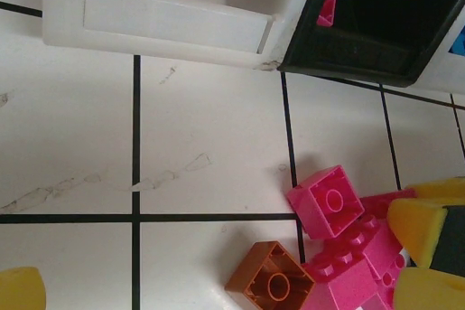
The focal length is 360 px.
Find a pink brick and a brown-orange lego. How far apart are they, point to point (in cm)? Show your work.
Pink brick: at (326, 202), depth ≈ 20.1 cm
Brown-orange lego: at (270, 286), depth ≈ 18.2 cm
Difference across the image ≈ 5.3 cm
Depth difference = 20.1 - 18.2 = 1.9 cm
Straight-line distance = sqrt(difference across the image^2 + depth difference^2) = sqrt(5.3^2 + 1.9^2) = 5.6 cm
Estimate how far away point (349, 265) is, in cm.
18.8
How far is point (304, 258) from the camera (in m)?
0.21
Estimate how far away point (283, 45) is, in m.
0.19
